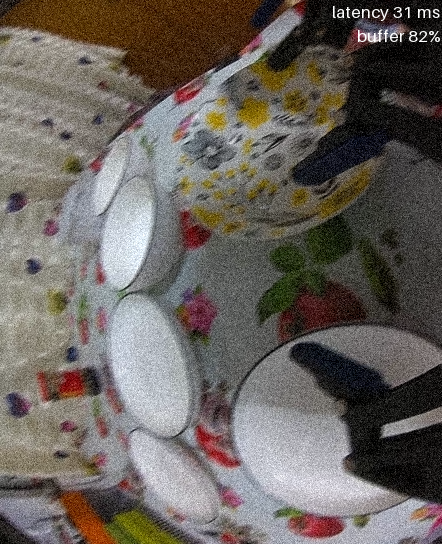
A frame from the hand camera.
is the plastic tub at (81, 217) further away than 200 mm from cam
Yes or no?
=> Yes
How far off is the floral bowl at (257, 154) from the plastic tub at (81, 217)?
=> Close to 308 mm.
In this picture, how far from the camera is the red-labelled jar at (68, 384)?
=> 326 mm, roughly.
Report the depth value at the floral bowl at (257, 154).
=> Approximately 179 mm.
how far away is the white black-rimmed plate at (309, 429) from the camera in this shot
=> The white black-rimmed plate at (309, 429) sits about 133 mm away.
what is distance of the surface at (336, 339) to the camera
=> 115 mm, roughly.
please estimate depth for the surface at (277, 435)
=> About 141 mm.
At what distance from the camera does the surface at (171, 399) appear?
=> It's 235 mm away.
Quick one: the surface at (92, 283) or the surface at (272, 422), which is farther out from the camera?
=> The surface at (92, 283), I'd say.
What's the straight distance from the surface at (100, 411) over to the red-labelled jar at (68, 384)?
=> Looks like 126 mm.
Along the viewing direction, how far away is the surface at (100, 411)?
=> Somewhere near 396 mm.
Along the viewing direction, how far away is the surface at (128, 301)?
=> I'd estimate 258 mm.
